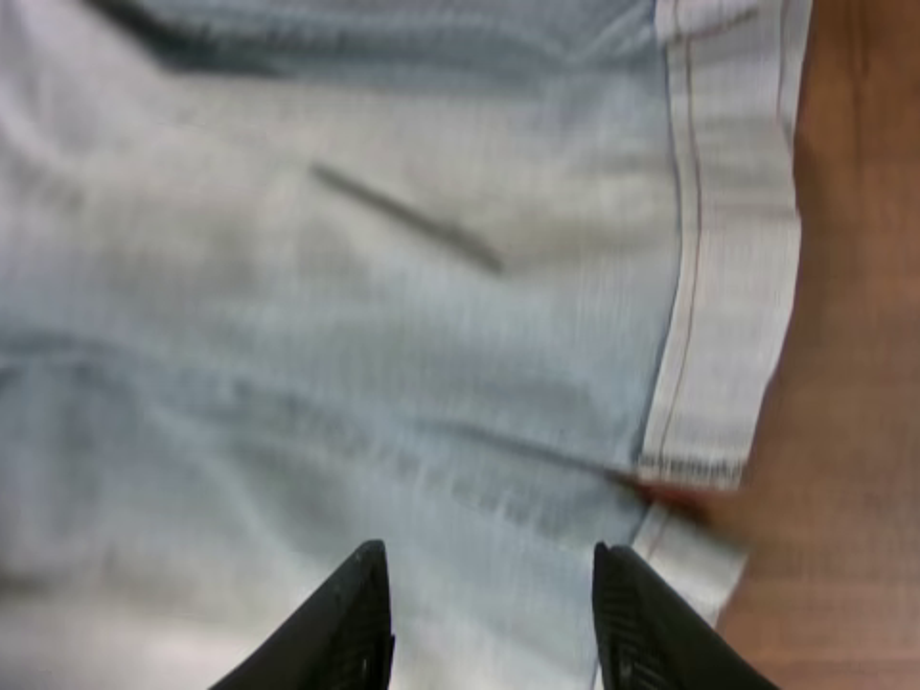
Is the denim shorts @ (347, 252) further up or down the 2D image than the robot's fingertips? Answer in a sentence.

In the 2D image, the denim shorts @ (347, 252) appears further up.

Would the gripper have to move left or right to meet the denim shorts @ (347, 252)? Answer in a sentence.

The denim shorts @ (347, 252) is positioned to the gripper's left.

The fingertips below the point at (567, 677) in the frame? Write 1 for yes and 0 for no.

0.

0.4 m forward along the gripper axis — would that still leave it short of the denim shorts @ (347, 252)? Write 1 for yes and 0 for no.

0

